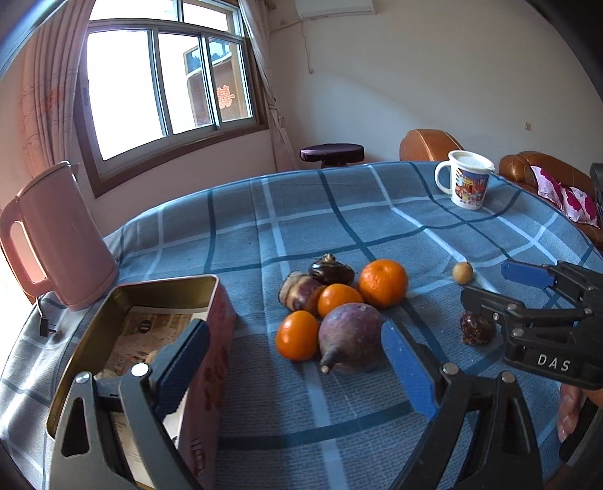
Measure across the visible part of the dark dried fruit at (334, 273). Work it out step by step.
Actual size ≈ 4.0 cm
Edges: (315, 261), (349, 284)
Size in the image = √((349 − 315)² + (284 − 261)²) = 41 px
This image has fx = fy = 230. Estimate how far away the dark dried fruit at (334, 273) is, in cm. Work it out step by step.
Distance = focal length × actual size ÷ size in the image = 230 × 4.0 ÷ 41 = 22.4 cm
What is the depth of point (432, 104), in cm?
164.5
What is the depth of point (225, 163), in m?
1.617
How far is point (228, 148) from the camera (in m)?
1.621
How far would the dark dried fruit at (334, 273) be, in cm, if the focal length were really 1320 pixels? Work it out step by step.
Distance = focal length × actual size ÷ size in the image = 1320 × 4.0 ÷ 41 = 128.8 cm
